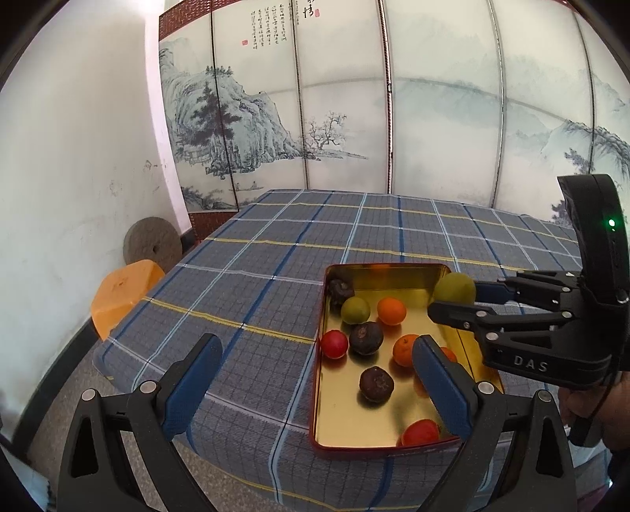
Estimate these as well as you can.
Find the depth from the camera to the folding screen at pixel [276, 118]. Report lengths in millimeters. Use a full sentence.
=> In camera coordinates, the folding screen at pixel [276, 118] has a depth of 1114 mm.
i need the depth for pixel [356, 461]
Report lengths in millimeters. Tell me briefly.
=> The distance from the camera to pixel [356, 461] is 164 mm.
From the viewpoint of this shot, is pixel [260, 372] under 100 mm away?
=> No
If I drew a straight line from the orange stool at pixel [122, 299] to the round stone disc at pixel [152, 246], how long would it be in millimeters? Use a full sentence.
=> The distance of the orange stool at pixel [122, 299] from the round stone disc at pixel [152, 246] is about 899 mm.
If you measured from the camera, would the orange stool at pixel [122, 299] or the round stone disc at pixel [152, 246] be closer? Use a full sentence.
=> Between the orange stool at pixel [122, 299] and the round stone disc at pixel [152, 246], the one more in the foreground is the orange stool.
